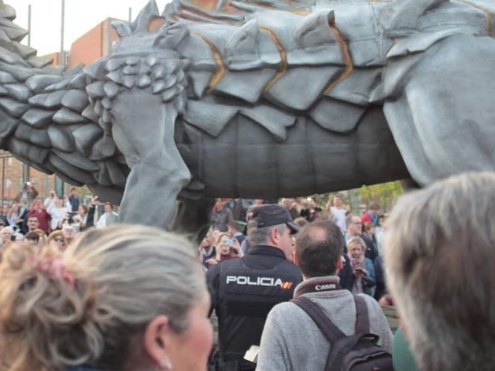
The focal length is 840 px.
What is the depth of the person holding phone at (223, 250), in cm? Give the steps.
Edges: (208, 261), (241, 250)
True size across the line of sight: about 29.4 cm
Size in pixels = sqrt((241 - 208)^2 + (261 - 250)^2) = 35 px
Depth = focal length * true size / size in pixels = 840 * 29.4 / 35 = 705.6 cm
